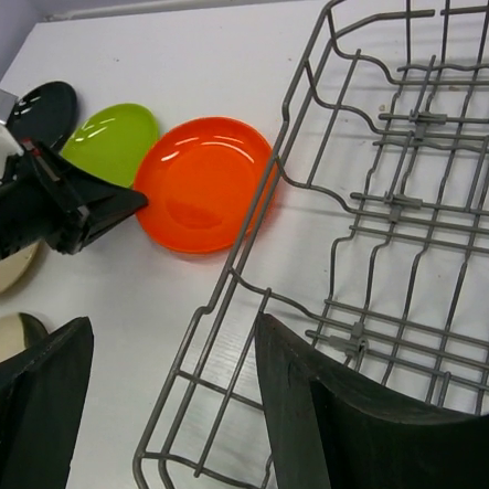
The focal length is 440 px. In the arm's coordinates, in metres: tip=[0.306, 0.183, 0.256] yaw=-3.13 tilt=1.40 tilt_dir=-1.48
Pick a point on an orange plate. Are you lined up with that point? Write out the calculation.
Orange plate: at (200, 176)
Going straight down, the gripper lands at: (313, 425)
Error right in the picture: about -0.076 m
Error up in the picture: about 0.252 m
Picture right, in the arm's axes = (cos(yaw), sin(yaw)) = (cos(-3.13), sin(-3.13)) = (-1.000, -0.012)
Picture up, in the arm's axes = (-sin(yaw), cos(yaw)) = (0.012, -1.000)
Move = error right * picture right + error up * picture up = -0.076 * (-1.000, -0.012) + 0.252 * (0.012, -1.000) = (0.079, -0.251) m
New position = tip + move = (0.306, 0.183) + (0.079, -0.251) = (0.385, -0.068) m
Distance to move = sqrt(0.079^2 + (-0.251)^2) = 0.263 m
Lined up (within 0.02 m)? 0.263 >= 0.02, so no
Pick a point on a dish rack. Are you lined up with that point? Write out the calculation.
Dish rack: at (393, 253)
Going straight down, the gripper lands at: (313, 425)
Error right in the picture: about 0.084 m
Error up in the picture: about 0.126 m
Picture right, in the arm's axes = (cos(yaw), sin(yaw)) = (cos(-3.13), sin(-3.13)) = (-1.000, -0.012)
Picture up, in the arm's axes = (-sin(yaw), cos(yaw)) = (0.012, -1.000)
Move = error right * picture right + error up * picture up = 0.084 * (-1.000, -0.012) + 0.126 * (0.012, -1.000) = (-0.082, -0.127) m
New position = tip + move = (0.306, 0.183) + (-0.082, -0.127) = (0.224, 0.056) m
Distance to move = sqrt((-0.082)^2 + (-0.127)^2) = 0.151 m
Lined up (within 0.02 m)? 0.151 >= 0.02, so no
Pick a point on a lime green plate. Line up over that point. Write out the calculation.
Lime green plate: at (109, 146)
Going straight down, the gripper lands at: (313, 425)
Error right in the picture: about -0.200 m
Error up in the picture: about 0.349 m
Picture right, in the arm's axes = (cos(yaw), sin(yaw)) = (cos(-3.13), sin(-3.13)) = (-1.000, -0.012)
Picture up, in the arm's axes = (-sin(yaw), cos(yaw)) = (0.012, -1.000)
Move = error right * picture right + error up * picture up = -0.200 * (-1.000, -0.012) + 0.349 * (0.012, -1.000) = (0.204, -0.347) m
New position = tip + move = (0.306, 0.183) + (0.204, -0.347) = (0.510, -0.164) m
Distance to move = sqrt(0.204^2 + (-0.347)^2) = 0.403 m
Already lined up (within 0.02 m)? 0.403 >= 0.02, so no
